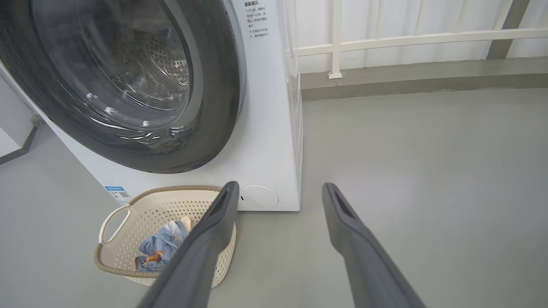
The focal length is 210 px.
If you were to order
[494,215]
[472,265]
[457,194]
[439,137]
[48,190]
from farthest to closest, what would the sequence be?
[48,190] → [439,137] → [457,194] → [494,215] → [472,265]

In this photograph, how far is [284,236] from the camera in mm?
542

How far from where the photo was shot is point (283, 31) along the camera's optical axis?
1.071 feet

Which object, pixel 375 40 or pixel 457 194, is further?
pixel 375 40

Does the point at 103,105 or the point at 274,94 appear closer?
the point at 274,94

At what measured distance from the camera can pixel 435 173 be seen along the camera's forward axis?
0.627 m

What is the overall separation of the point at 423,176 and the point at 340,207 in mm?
681

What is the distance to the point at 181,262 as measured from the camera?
61 millimetres

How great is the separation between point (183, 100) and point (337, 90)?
0.868 meters

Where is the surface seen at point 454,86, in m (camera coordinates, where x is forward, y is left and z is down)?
(0.993, -0.873, -0.327)

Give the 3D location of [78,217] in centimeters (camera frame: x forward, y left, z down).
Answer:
(71.4, 68.3, 22.6)

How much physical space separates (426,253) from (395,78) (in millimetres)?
901

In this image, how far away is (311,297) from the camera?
0.425 meters

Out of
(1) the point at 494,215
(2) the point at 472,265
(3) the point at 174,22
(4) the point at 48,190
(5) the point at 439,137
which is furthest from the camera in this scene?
(4) the point at 48,190

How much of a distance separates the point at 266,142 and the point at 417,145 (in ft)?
1.976

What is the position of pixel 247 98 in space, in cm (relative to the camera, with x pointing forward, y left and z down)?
(38.1, 4.7, -10.0)

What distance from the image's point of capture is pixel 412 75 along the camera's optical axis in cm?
105.2

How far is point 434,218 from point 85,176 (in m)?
1.312

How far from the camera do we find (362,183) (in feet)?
2.103

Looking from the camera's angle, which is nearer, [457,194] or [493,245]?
[493,245]

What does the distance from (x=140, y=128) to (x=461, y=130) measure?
1033 mm

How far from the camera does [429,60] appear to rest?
1157 millimetres

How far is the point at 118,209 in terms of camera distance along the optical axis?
0.503m
